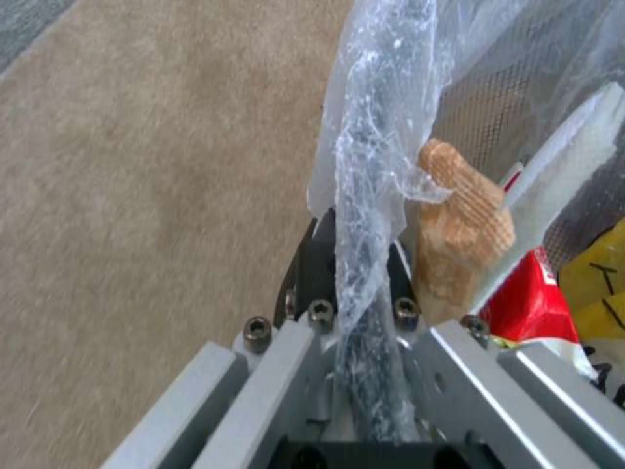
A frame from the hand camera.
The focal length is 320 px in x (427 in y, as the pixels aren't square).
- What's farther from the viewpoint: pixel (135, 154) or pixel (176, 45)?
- pixel (176, 45)
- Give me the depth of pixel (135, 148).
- 0.411 meters
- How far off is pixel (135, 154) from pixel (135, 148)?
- 0.007 meters
